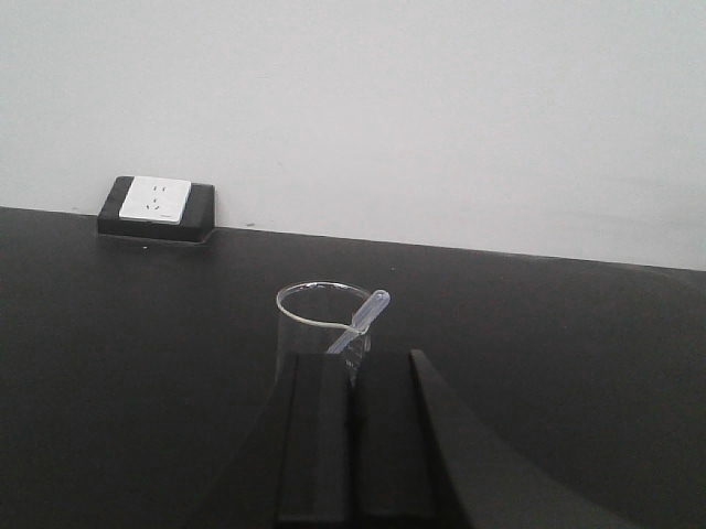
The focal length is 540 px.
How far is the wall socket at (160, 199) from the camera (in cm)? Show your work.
Physical size: about 8.3 cm
Endpoints: (126, 197), (185, 202)
Size in pixels = sqrt((185 - 126)^2 + (202 - 197)^2) = 59 px
Distance from the camera = focal length * physical size / size in pixels = 540 * 8.3 / 59 = 76.0 cm
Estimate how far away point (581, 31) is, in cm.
77.5
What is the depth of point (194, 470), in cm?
33.2
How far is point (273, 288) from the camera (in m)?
0.637
